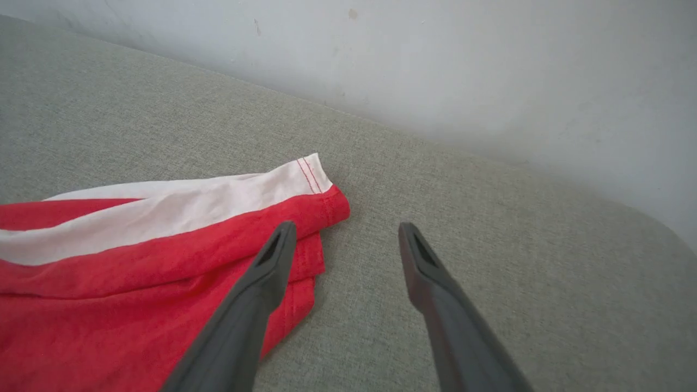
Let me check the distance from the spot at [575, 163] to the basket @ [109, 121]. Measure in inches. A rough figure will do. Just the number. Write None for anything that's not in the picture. None
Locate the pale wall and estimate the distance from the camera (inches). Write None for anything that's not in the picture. [489, 66], 11 inches
